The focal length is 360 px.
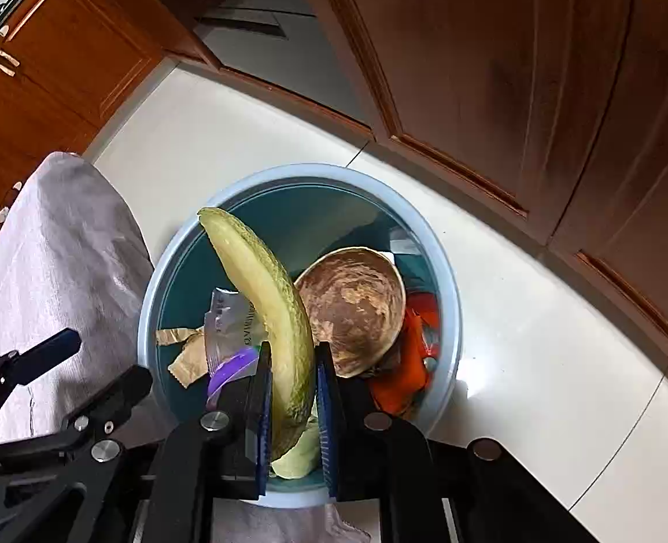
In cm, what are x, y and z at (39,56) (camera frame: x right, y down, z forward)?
(-102.0, -77.4, 75.4)

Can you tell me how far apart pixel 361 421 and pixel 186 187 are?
3.297 feet

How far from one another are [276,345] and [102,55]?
1.459 metres

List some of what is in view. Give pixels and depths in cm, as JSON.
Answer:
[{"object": "bin", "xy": [446, 292], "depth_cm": 19.1}, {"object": "yellow-green melon rind", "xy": [265, 297], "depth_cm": 11.1}]

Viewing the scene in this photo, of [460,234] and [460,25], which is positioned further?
[460,234]

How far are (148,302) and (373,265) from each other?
180 mm

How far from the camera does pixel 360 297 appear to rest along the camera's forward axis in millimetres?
288

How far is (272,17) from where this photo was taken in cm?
45.8

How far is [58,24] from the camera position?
0.732 metres

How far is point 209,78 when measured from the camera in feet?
3.581

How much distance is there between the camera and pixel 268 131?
35.12 inches

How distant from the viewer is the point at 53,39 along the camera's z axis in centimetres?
75.6

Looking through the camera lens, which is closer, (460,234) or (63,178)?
(63,178)

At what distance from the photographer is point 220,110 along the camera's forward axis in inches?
39.38

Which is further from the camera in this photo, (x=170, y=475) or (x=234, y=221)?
(x=234, y=221)

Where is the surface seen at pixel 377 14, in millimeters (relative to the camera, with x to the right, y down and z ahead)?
(57, -284, 320)

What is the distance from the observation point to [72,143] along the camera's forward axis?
1.080 meters

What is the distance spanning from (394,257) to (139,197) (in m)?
1.015
